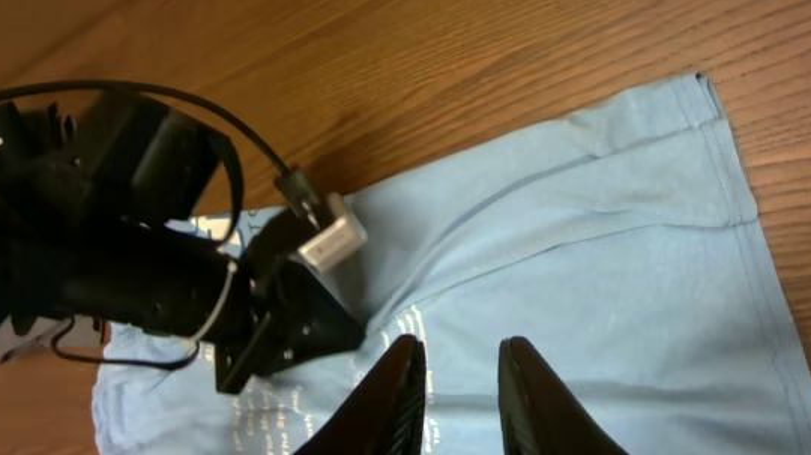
- I want to know how far the blue cloth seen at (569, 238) is from the camera. Answer in m.
- approximately 0.335 m
- Sideways, where's the blue cloth compared to the fingertips? Answer in m.
- right by 0.074 m
